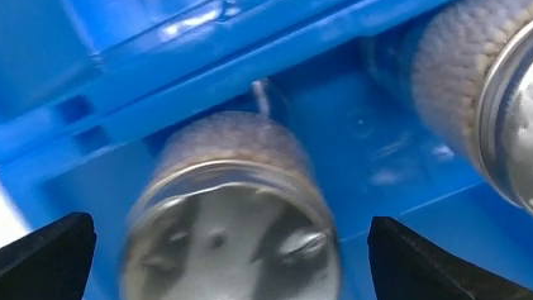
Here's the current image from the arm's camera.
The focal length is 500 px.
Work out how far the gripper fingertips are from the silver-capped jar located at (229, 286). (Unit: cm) The distance from the fingertips to the silver-capped jar located at (229, 286) is 2.8 centimeters.
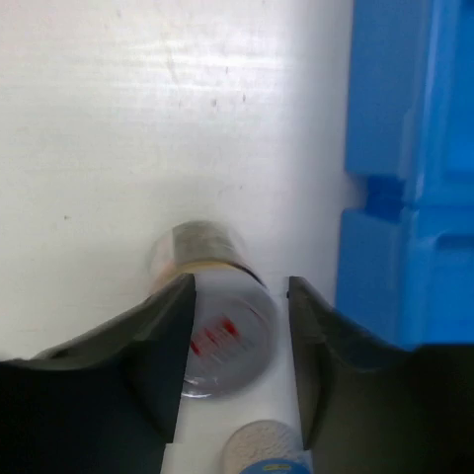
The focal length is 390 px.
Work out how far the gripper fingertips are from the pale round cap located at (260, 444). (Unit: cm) The distance from the fingertips to the pale round cap located at (260, 444) is 16.8 centimeters.
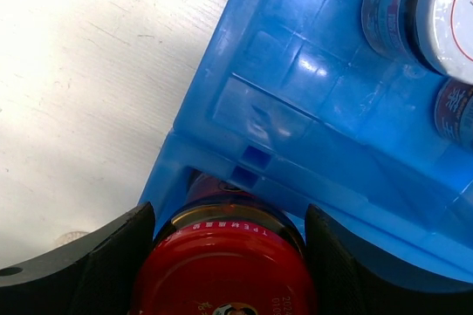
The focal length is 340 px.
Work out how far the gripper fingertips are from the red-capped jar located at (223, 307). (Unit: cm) The distance from the fingertips to the red-capped jar located at (223, 307) is 5.0 centimeters.
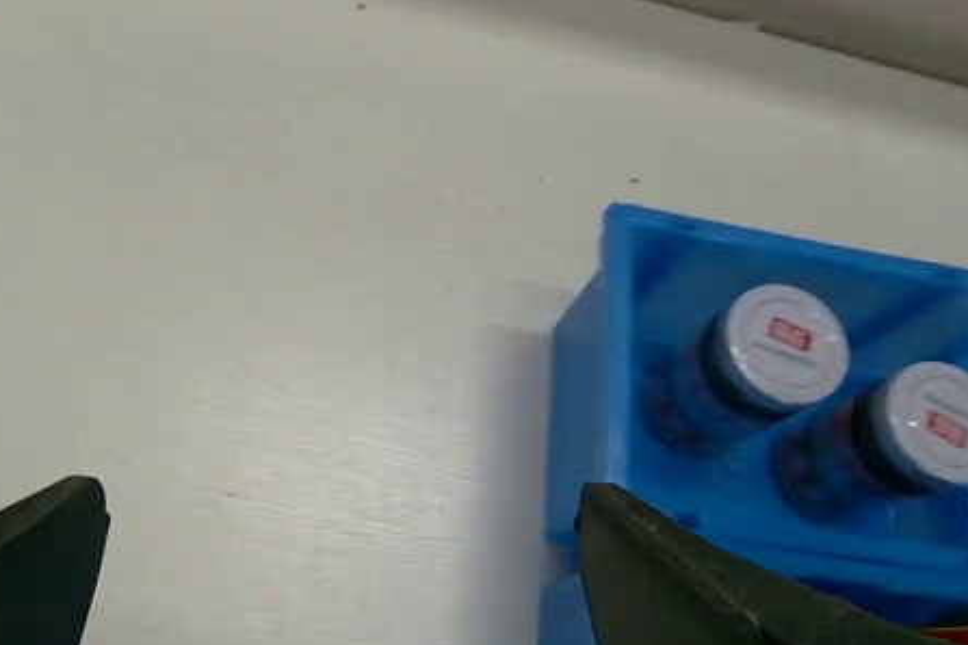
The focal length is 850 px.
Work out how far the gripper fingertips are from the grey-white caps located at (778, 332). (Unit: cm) The distance from the fingertips to the grey-white caps located at (778, 332) is 32.6 centimeters.
